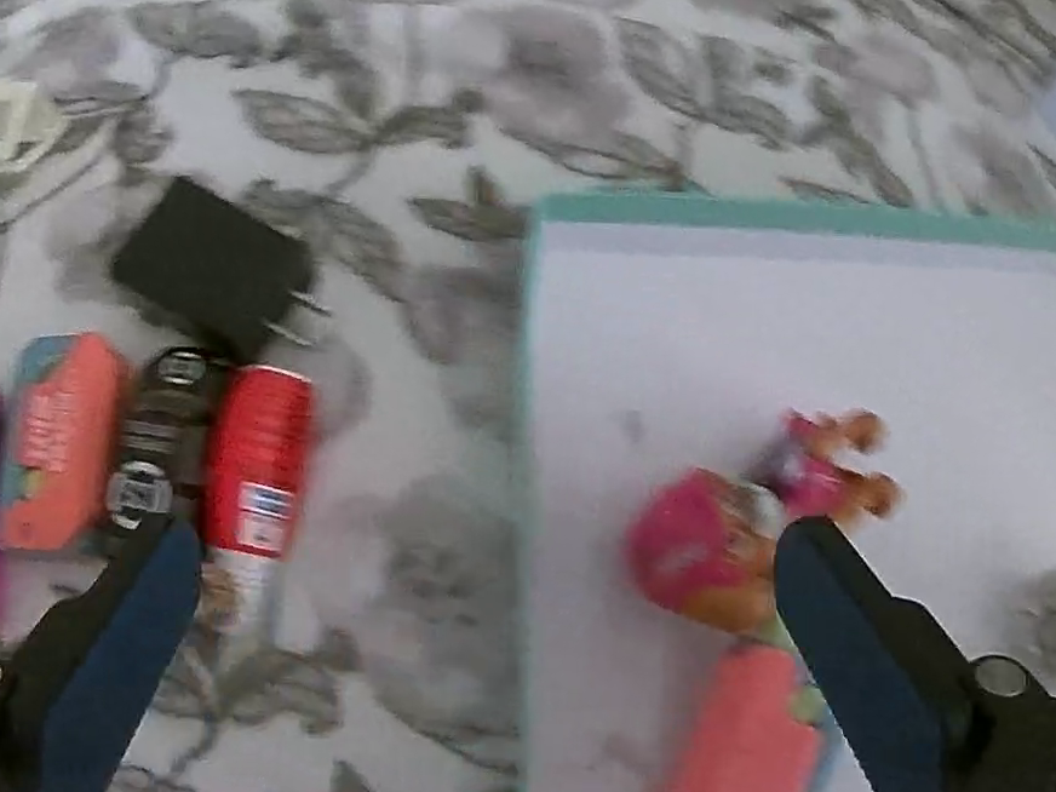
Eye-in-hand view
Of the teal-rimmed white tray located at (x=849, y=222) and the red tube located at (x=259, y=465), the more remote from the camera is the teal-rimmed white tray.
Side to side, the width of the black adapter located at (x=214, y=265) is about 4 cm.
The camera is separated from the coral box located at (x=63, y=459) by 19 cm.
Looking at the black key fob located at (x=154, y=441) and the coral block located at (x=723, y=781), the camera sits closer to the coral block.
